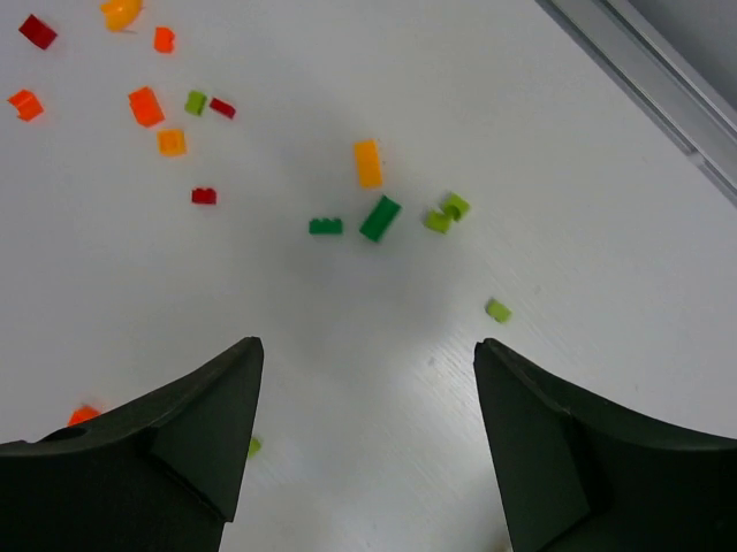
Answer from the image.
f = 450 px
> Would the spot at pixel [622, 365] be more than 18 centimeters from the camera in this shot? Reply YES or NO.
YES
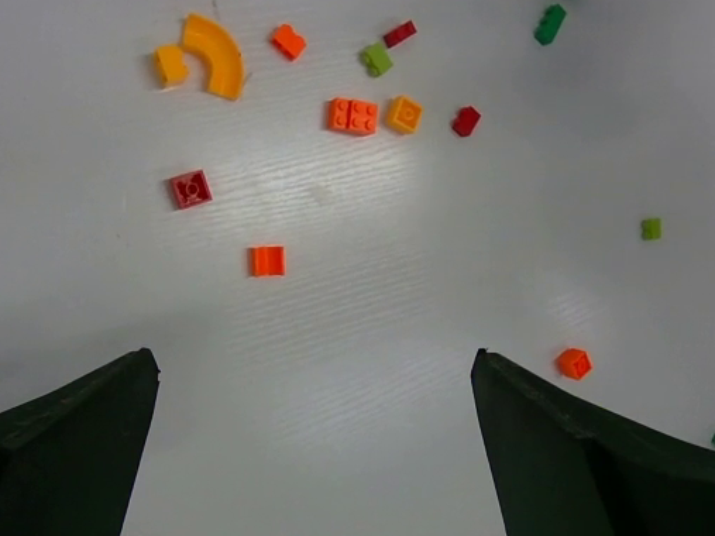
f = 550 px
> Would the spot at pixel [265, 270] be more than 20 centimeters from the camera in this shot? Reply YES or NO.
YES
